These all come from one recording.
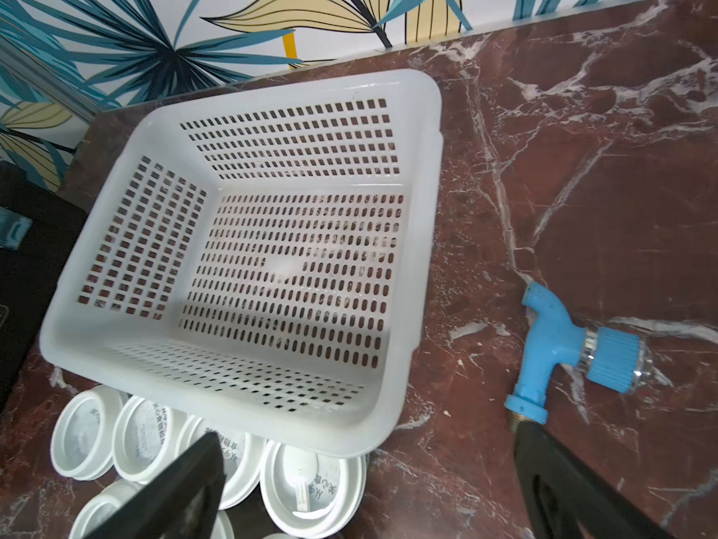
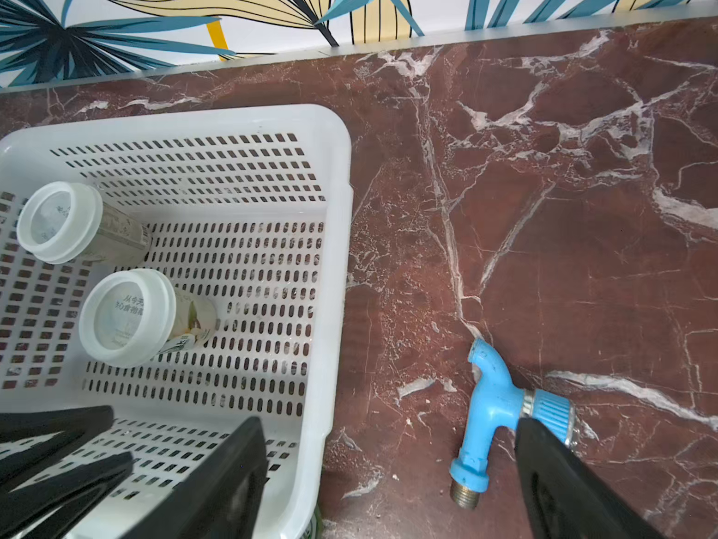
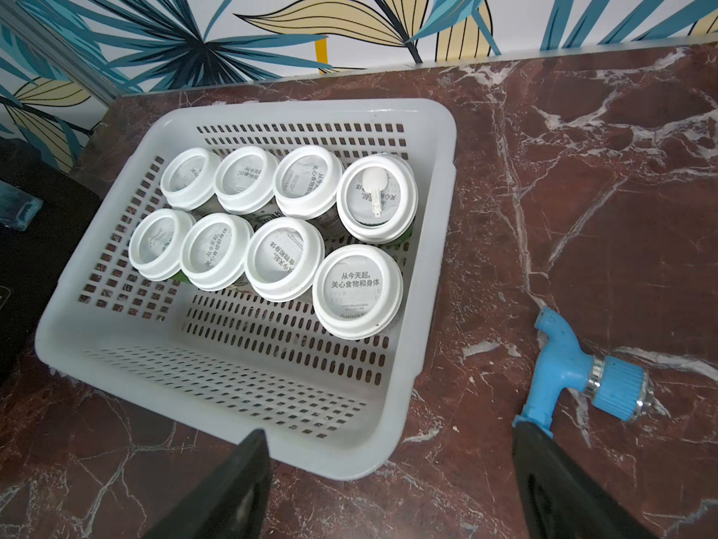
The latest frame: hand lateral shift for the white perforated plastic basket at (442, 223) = right 0.035 m
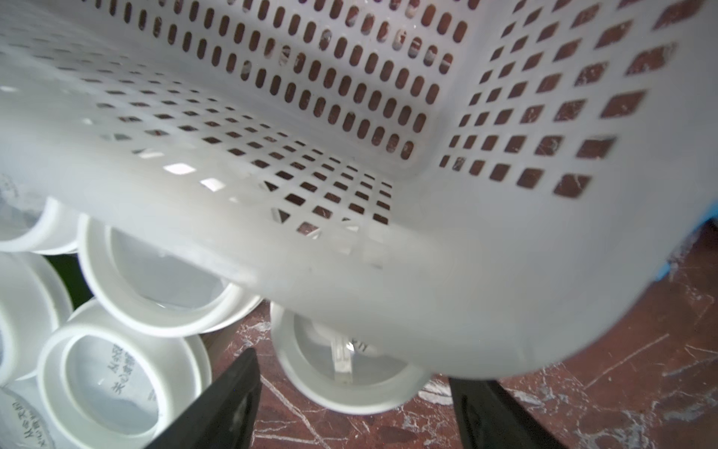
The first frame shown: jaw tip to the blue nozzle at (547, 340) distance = 0.185 m
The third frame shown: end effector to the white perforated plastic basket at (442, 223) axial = 0.138 m
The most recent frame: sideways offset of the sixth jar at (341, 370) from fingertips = left 0.005 m
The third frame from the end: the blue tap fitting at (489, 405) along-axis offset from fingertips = 0.099 m
